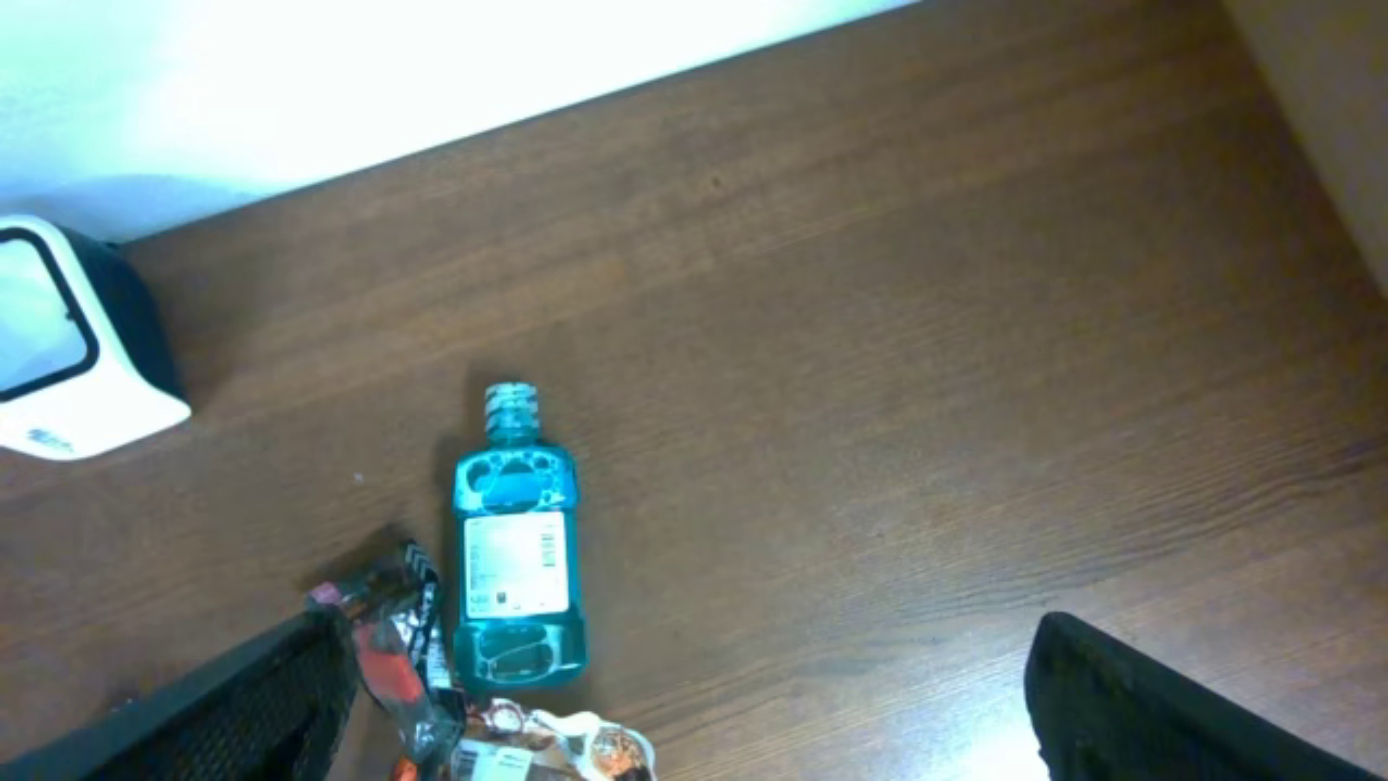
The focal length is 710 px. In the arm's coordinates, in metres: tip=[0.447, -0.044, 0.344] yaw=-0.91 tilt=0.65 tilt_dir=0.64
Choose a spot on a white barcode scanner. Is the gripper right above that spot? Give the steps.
White barcode scanner: at (90, 378)
Where the gripper would land: (681, 568)
Offset right in the picture ≈ -0.334 m
Offset up in the picture ≈ 0.101 m
Picture right, in the arm's axes = (cos(yaw), sin(yaw)) = (cos(-0.91), sin(-0.91)) = (0.614, -0.790)
Picture up, in the arm's axes = (-sin(yaw), cos(yaw)) = (0.790, 0.614)
Move = offset right * picture right + offset up * picture up = -0.334 * (0.614, -0.790) + 0.101 * (0.790, 0.614) = (-0.125, 0.326) m
Goal = tip + move = (0.447, -0.044) + (-0.125, 0.326) = (0.322, 0.282) m
Length of the move = sqrt((-0.125)^2 + 0.326^2) = 0.349 m
Lined up (within 0.02 m)? 0.349 >= 0.02, so no
